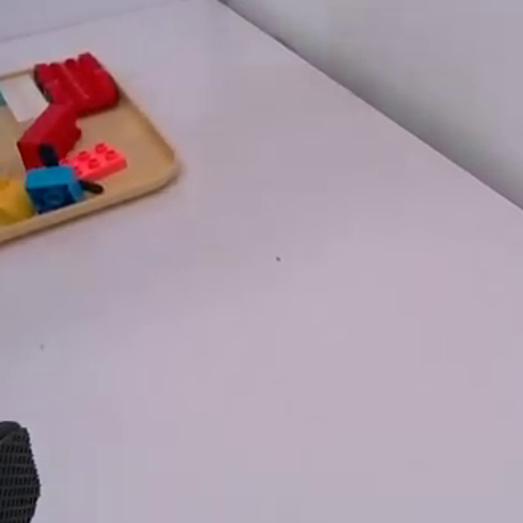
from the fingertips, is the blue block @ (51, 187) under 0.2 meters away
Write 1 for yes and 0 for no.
0
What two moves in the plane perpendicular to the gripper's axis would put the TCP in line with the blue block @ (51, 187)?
0.203 meters left / 0.100 meters down
